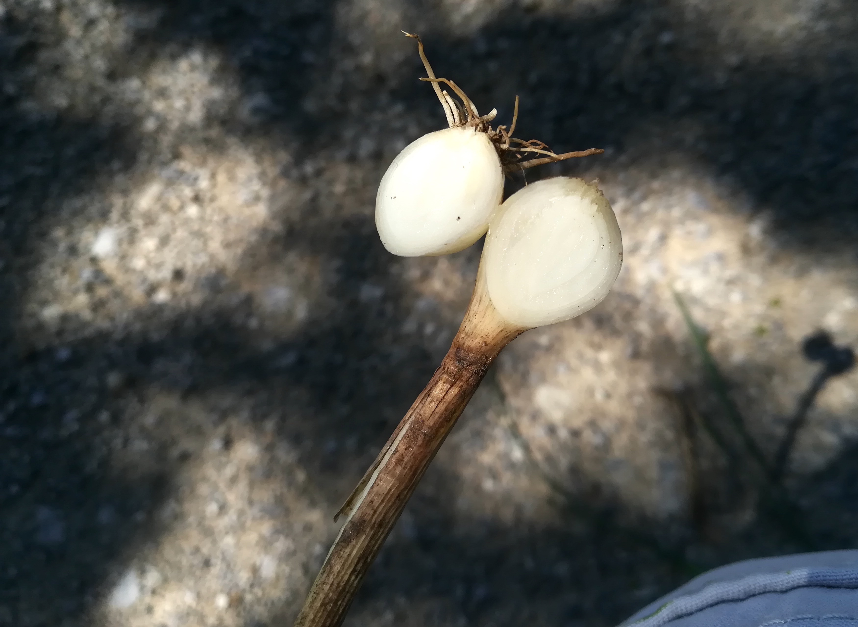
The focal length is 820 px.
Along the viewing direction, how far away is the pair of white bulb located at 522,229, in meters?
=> 0.101 meters.
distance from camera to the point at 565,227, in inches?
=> 3.9 inches.
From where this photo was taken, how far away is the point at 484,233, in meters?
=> 0.105 meters.
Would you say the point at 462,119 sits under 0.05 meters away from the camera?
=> No.
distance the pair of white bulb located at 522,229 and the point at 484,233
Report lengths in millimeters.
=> 7 millimeters.
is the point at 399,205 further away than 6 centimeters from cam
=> Yes.
